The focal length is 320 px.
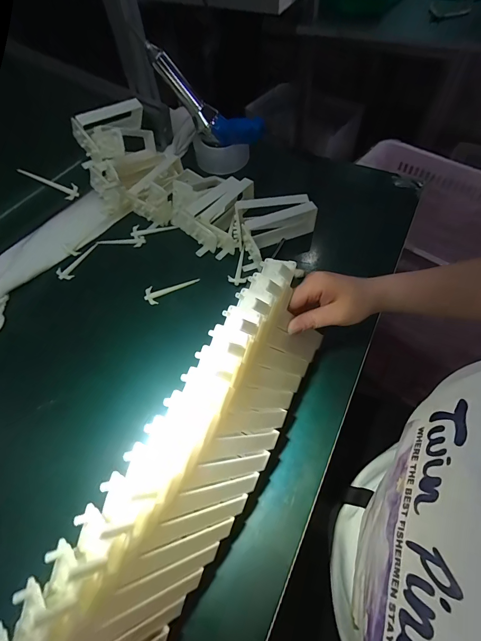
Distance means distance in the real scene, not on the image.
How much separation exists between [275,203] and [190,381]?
359 mm

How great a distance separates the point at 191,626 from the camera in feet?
0.98

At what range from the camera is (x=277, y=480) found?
357mm

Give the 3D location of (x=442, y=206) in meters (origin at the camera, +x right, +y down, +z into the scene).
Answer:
(0.563, -0.317, 0.898)

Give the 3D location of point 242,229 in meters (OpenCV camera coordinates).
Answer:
(0.003, -0.147, 0.521)

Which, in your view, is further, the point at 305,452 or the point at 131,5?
the point at 131,5

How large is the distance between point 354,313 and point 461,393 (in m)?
0.14

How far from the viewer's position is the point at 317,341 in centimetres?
41.9

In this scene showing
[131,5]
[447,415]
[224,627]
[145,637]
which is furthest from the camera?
[131,5]

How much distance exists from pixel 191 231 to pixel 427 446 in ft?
1.44

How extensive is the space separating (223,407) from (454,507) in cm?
16.8

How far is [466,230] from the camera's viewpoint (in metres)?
0.91

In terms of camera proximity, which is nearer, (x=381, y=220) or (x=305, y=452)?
(x=305, y=452)

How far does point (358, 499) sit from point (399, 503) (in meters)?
0.20

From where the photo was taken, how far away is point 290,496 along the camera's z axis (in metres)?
0.34

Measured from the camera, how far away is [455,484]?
201mm

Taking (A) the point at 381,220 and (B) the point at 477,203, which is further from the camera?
(B) the point at 477,203

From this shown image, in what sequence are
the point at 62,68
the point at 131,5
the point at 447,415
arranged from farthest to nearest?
the point at 62,68
the point at 131,5
the point at 447,415

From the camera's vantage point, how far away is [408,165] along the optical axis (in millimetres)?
885

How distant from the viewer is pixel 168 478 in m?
0.25

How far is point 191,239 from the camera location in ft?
1.78

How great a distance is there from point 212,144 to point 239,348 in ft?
1.65

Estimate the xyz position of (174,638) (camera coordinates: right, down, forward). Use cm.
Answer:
(-6.1, 29.5, 29.9)
